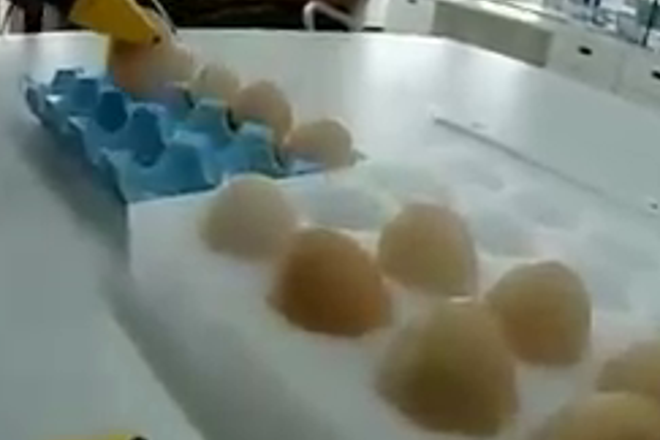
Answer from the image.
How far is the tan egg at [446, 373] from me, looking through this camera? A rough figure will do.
6 inches.

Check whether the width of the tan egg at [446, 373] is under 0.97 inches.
No.

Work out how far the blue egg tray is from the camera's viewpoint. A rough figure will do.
12 inches.

